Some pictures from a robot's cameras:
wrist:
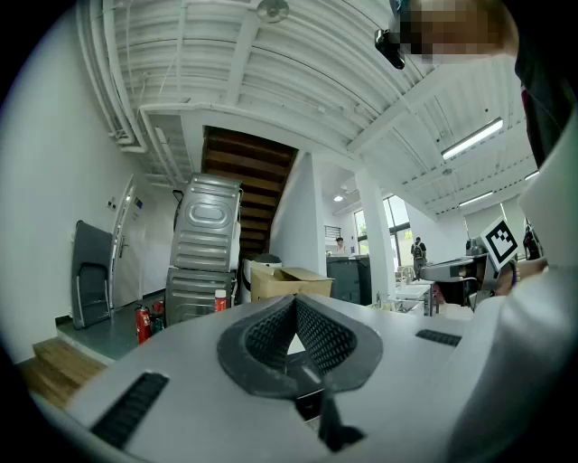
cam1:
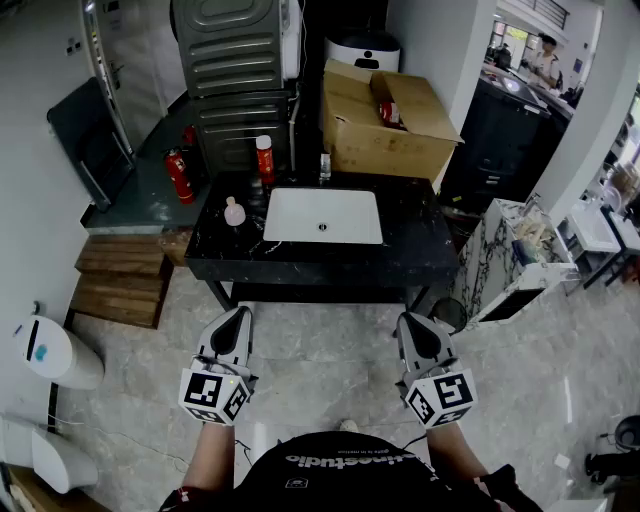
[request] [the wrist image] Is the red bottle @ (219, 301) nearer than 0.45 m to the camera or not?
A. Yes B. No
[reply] B. No
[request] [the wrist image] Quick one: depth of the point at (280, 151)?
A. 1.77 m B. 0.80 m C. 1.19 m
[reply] A. 1.77 m
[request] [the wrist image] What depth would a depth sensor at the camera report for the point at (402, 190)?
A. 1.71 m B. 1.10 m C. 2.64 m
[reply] C. 2.64 m
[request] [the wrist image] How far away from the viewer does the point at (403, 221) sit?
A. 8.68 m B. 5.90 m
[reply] B. 5.90 m
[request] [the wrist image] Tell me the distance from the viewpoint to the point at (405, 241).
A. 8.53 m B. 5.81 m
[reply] B. 5.81 m
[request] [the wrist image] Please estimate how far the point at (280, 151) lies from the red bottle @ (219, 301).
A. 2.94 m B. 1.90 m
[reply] B. 1.90 m
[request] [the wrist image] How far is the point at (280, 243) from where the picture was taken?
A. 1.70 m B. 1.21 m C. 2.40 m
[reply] C. 2.40 m
